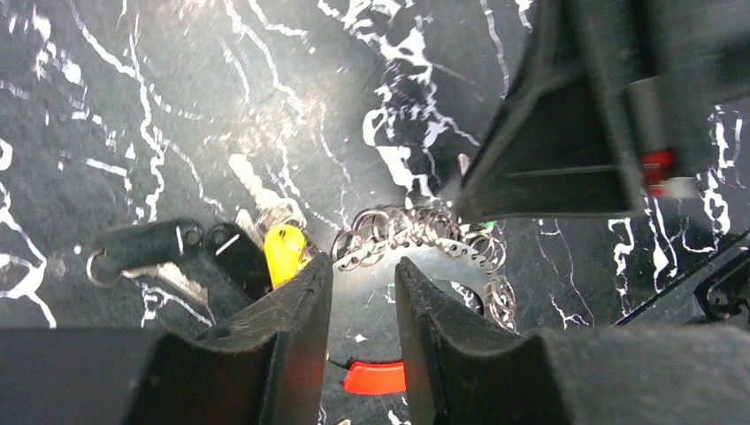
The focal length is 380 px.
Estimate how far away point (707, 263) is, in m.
0.321
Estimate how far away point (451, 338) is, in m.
0.067
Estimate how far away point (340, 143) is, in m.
0.216
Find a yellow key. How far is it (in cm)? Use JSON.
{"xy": [285, 238], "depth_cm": 20.4}
